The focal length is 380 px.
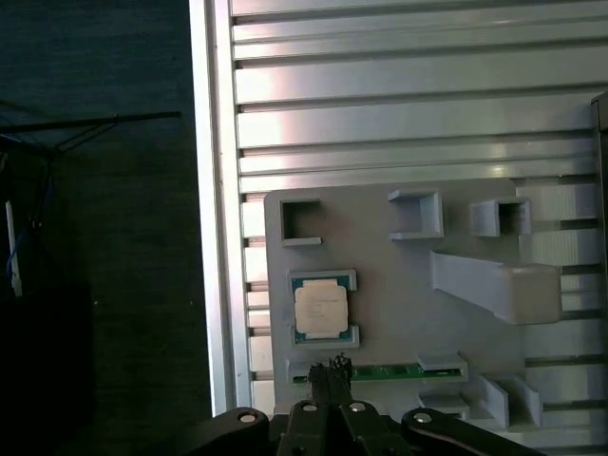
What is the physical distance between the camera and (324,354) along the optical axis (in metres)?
0.325

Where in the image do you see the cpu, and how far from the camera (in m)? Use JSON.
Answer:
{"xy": [320, 311], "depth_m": 0.312}

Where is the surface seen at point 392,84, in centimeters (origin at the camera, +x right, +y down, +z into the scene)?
(7.9, -13.1, 33.0)

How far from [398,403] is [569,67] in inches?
12.92

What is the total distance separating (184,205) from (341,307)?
38.02 inches

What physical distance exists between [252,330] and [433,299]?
0.162 m

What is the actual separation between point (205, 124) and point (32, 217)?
3.439ft

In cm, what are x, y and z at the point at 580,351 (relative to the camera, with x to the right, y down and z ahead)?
(24.4, 10.4, 32.6)

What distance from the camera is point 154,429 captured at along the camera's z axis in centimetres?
118.2

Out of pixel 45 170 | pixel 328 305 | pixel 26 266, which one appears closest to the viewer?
pixel 328 305

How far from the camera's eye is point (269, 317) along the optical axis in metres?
0.334

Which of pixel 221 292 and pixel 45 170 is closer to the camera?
pixel 221 292

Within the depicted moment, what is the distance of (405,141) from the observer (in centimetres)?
33.1

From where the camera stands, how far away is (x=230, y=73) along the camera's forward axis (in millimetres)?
334

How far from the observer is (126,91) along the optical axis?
118.9 centimetres

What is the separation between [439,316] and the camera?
32.5 centimetres

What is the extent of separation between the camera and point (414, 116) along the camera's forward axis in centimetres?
33.0

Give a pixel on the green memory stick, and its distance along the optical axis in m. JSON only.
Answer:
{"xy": [389, 371], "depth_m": 0.312}

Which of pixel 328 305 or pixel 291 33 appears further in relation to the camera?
pixel 291 33
